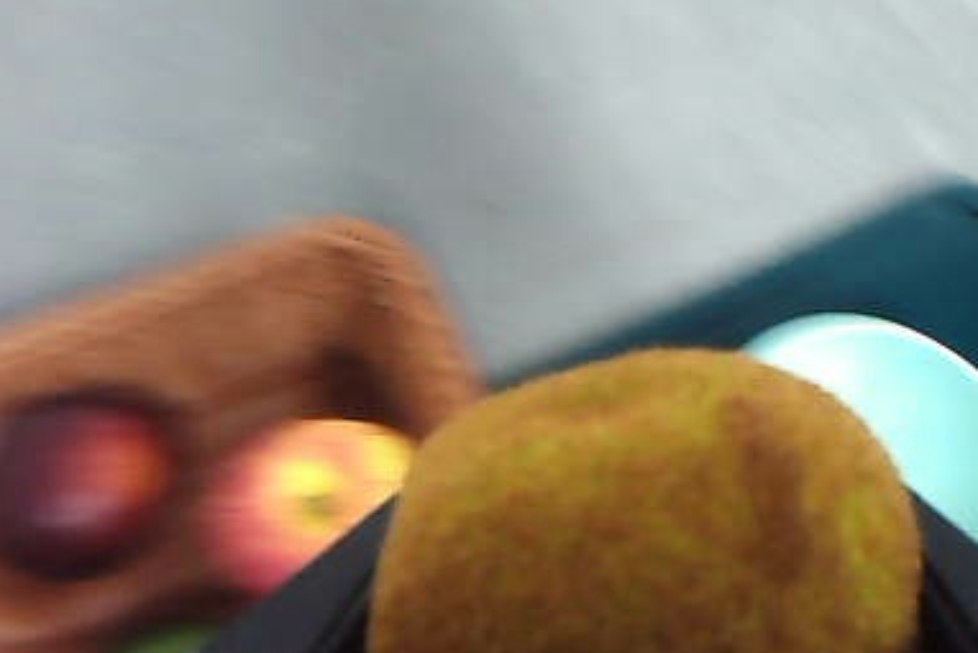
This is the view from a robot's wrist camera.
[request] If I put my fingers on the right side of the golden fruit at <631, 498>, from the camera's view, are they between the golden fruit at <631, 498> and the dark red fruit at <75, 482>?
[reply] no
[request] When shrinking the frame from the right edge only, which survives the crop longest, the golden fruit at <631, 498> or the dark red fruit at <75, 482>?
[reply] the dark red fruit
